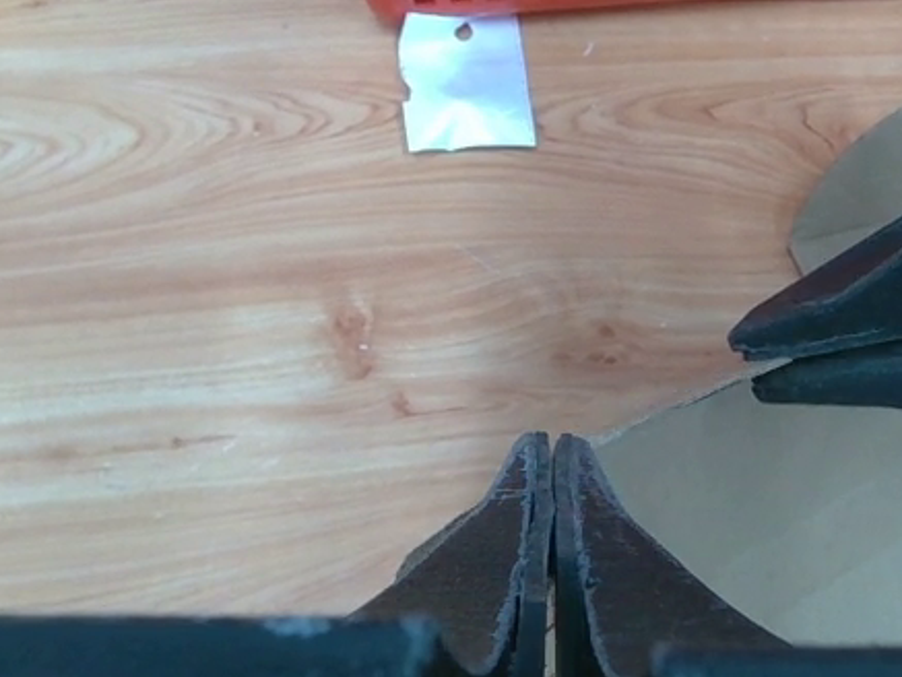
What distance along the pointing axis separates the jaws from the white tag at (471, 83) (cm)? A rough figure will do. 23
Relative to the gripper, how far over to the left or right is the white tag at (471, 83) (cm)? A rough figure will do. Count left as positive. 4
